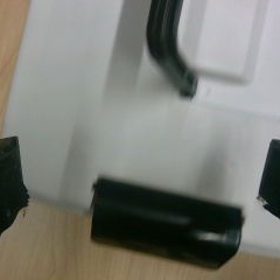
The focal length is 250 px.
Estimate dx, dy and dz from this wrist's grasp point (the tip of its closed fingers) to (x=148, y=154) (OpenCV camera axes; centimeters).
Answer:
(0.4, -0.1, 0.7)

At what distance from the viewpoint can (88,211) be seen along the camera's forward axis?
0.118m

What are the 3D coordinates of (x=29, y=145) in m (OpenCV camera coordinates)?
(-0.052, 0.002, 0.115)

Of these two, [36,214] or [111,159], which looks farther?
[36,214]

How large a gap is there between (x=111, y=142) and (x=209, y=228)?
5.9 cm

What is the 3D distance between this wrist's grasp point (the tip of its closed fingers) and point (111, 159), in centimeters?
1.4

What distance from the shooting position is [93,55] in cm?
12.0

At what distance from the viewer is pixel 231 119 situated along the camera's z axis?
126 mm

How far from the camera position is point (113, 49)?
0.122 metres

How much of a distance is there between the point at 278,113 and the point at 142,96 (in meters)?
0.067

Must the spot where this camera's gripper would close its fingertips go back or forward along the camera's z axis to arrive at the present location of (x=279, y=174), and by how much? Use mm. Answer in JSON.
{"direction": "back", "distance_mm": 27}

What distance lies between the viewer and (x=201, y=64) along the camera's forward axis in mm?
129

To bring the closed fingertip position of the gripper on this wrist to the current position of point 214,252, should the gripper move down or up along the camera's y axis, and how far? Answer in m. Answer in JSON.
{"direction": "down", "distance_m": 0.044}

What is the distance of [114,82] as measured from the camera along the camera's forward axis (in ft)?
0.398

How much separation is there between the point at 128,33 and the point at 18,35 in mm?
200

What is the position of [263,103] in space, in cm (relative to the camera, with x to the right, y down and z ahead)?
(6.0, -1.8, 13.0)

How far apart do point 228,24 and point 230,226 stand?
98mm

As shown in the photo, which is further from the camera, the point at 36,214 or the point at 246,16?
the point at 36,214

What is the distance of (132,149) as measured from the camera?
120mm

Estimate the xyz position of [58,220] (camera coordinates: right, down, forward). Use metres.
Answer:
(-0.086, 0.084, 0.260)

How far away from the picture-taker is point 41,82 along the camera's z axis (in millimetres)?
117

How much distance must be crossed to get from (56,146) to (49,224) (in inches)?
6.95

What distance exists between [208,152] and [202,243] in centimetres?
4.2

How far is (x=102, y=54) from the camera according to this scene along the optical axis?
121 mm
